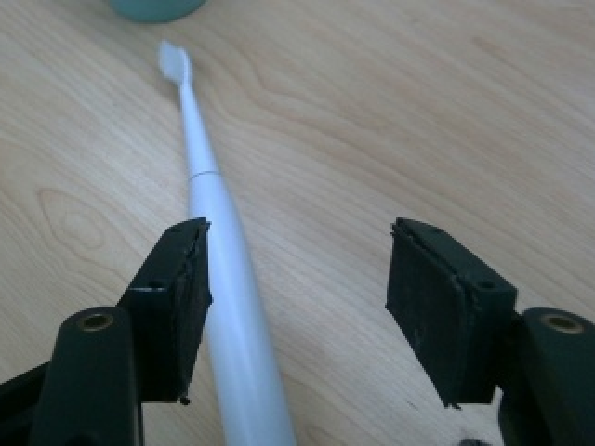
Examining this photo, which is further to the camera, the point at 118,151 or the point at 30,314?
the point at 118,151

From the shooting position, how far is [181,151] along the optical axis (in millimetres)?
200

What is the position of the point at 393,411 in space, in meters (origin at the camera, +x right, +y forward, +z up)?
(0.038, 0.165, -0.076)

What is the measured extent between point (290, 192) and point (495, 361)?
0.134 metres

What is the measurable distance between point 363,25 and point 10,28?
207 mm

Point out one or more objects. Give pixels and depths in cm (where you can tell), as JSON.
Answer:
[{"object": "white toothbrush", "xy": [220, 259], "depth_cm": 16.9}, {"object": "light wooden table", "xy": [476, 112], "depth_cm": 22.2}, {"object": "teal cup", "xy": [157, 8]}]

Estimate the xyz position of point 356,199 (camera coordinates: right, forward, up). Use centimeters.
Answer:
(2.8, 19.8, 1.1)

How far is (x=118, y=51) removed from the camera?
0.221 metres

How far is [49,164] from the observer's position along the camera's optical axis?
0.192m

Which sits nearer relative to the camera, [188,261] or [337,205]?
[188,261]

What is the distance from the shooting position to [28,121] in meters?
0.200

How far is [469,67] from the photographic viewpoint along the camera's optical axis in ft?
0.763

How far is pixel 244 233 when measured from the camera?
185mm

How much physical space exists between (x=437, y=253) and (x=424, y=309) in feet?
0.040

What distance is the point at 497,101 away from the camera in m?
0.225

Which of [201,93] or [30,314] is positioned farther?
[201,93]

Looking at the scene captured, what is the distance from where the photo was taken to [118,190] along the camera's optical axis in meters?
0.190

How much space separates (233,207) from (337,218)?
0.162 feet
